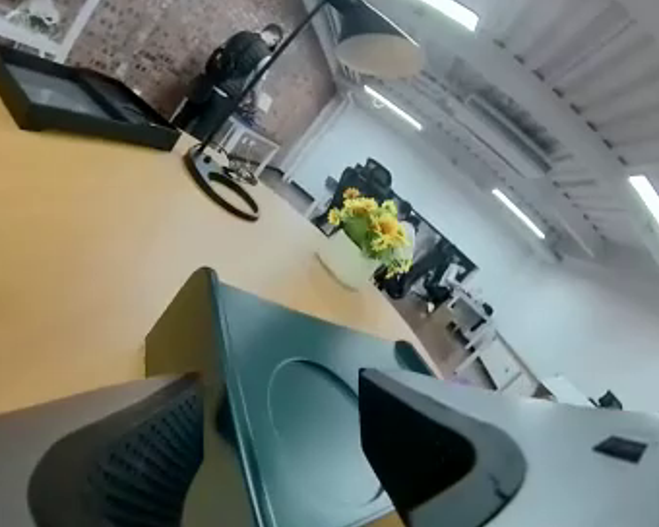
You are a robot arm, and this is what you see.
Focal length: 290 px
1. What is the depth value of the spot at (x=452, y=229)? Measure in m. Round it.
5.1 m or so.
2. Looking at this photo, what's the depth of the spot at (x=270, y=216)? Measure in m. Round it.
0.6 m or so.
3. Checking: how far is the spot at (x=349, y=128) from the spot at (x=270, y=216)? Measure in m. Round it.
I get 4.9 m.
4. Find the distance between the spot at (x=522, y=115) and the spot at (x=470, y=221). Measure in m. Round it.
About 2.3 m apart.
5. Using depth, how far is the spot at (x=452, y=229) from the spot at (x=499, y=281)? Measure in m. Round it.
The distance is about 1.3 m.
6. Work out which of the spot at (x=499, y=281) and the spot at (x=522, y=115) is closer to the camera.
The spot at (x=522, y=115).
